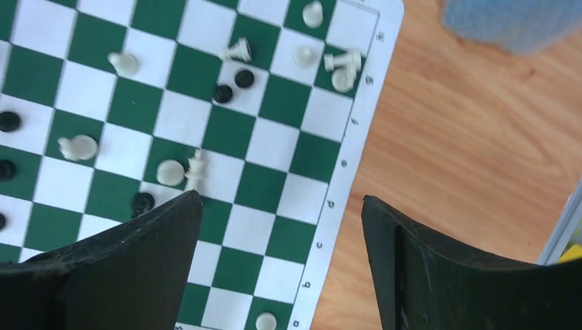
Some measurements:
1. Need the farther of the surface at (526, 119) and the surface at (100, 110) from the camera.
The surface at (526, 119)
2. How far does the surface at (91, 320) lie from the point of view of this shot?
0.068 meters
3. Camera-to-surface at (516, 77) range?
0.285 meters
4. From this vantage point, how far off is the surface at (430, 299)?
0.074 meters
